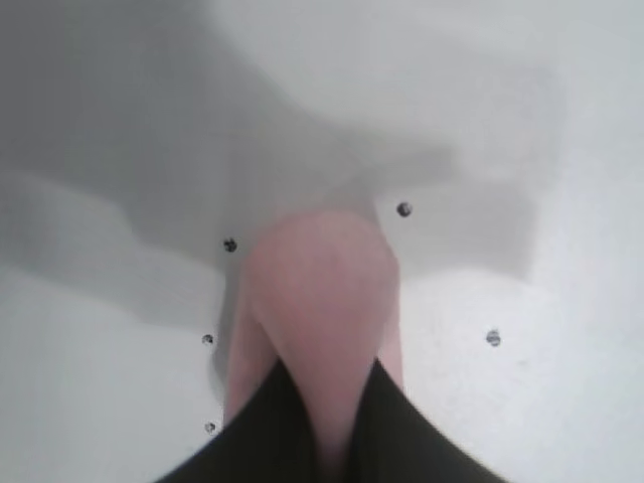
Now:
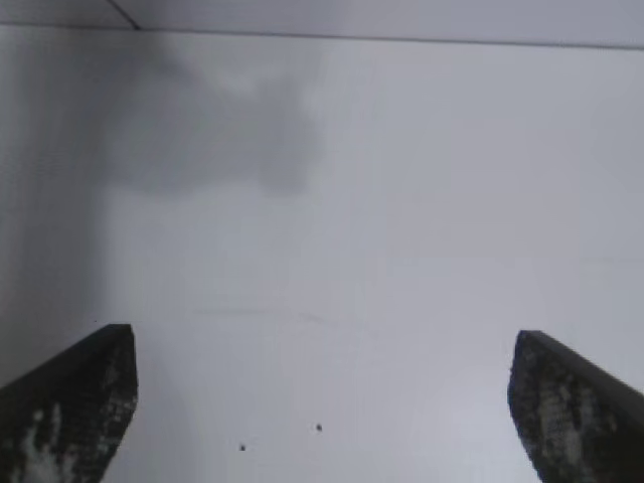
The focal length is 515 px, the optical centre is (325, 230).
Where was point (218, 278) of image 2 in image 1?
out of view
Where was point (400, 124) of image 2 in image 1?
out of view
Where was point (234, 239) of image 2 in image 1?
out of view
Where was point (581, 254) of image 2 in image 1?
out of view
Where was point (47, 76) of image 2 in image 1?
out of view
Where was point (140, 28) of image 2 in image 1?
out of view
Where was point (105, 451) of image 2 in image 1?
on the gripper
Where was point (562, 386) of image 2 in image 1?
on the gripper
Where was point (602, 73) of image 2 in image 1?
out of view
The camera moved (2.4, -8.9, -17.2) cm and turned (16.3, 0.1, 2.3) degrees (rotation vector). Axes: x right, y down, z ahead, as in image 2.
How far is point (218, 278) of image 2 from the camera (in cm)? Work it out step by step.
Match in image 1: out of view, so can't triangulate
Estimated depth ~ 31.8 cm
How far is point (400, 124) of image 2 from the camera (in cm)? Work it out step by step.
Match in image 1: out of view, so can't triangulate
Estimated depth ~ 31.9 cm
